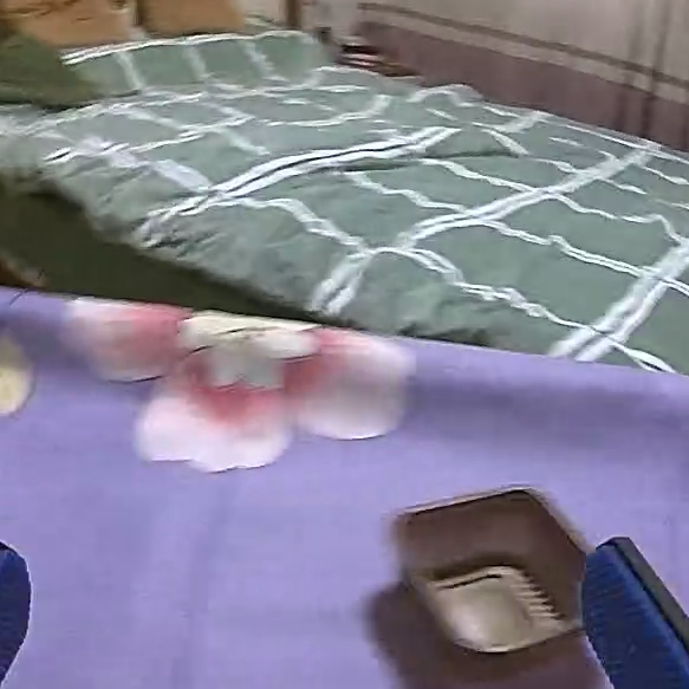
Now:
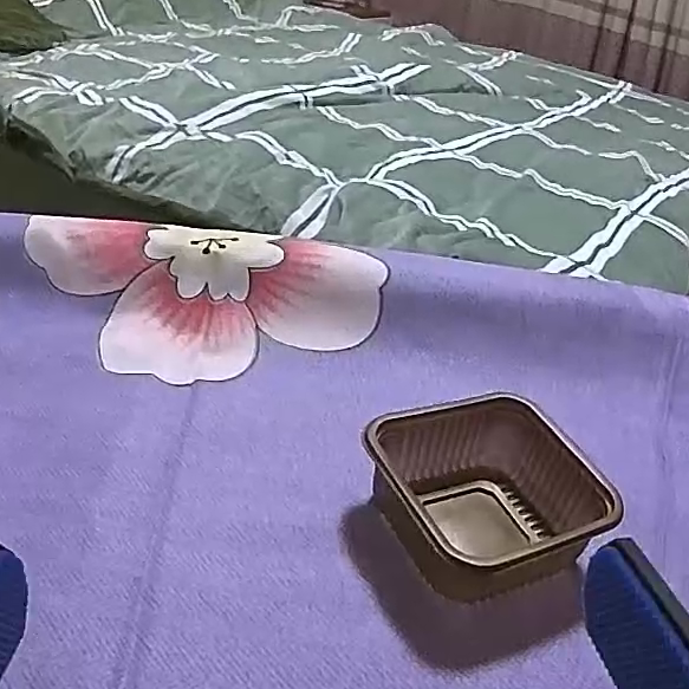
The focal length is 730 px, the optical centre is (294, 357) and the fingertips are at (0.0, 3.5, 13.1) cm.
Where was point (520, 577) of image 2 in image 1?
[532, 659]
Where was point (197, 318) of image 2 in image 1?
[232, 405]
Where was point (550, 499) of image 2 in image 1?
[562, 582]
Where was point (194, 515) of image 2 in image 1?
[228, 597]
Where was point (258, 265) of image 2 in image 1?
[288, 355]
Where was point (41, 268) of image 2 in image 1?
[84, 353]
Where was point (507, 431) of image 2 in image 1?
[523, 521]
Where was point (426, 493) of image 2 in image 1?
[446, 578]
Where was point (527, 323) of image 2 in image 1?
[545, 410]
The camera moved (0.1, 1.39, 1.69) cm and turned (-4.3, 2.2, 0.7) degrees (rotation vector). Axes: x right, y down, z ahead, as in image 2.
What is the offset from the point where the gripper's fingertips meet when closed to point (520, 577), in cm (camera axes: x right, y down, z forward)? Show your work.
Match in image 1: (532, 659)
Lens distortion: too large to triangulate
Estimated depth ~ 20.6 cm
Right of the camera ~ 6.8 cm
Down from the camera ~ 6.6 cm
Offset = (right, down, depth) - fingertips = (6.8, 6.6, 20.6) - (0.0, 3.5, 13.1) = (6.8, 3.1, 7.5) cm
Between the fingers? no
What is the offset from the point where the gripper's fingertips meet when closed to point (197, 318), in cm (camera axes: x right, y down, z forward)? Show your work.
Match in image 1: (232, 405)
Lens distortion: small
With the camera's turn undone = (232, 405) rotated by (4.3, -2.2, -0.7) degrees = (204, 351)
Disparity in y = 351 - 318 = 33 px
Pixels from centre = 351 - 357 = -6 px
Depth = (focal length * move down - pixels from centre * move ahead) / disparity = (730 * 1.39 - (-6) * 1.69) / 33 = (1014.7 - (-10.14)) / 33 = 1024.84 / 33 = 31.1 cm
Right of the camera = (x - centre x) * depth / focal length = (197 - 294) * 31.1 / 730 = -4.1 cm
Down from the camera = (y - centre y) * depth / focal length = (318 - 357) * 31.1 / 730 = -1.7 cm
Offset = (right, down, depth) - fingertips = (-4.1, -1.7, 31.1) - (0.0, 3.5, 13.1) = (-4.1, -5.2, 18.0) cm
Between the fingers? no
